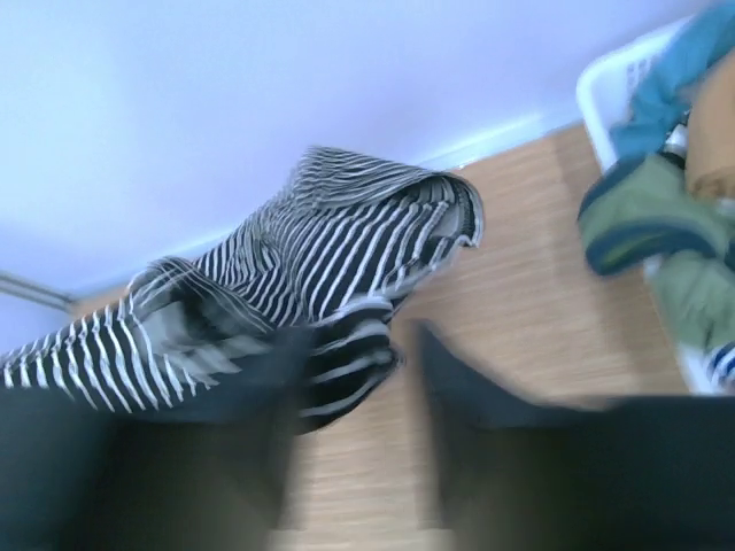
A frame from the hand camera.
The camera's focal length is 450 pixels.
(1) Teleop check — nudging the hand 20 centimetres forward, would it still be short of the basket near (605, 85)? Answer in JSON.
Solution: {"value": true}
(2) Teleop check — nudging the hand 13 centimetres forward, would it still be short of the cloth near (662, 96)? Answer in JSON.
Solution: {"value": true}
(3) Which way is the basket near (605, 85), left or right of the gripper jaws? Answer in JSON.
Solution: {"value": "right"}
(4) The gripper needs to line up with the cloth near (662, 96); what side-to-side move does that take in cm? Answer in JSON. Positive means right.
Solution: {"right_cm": 24.9}
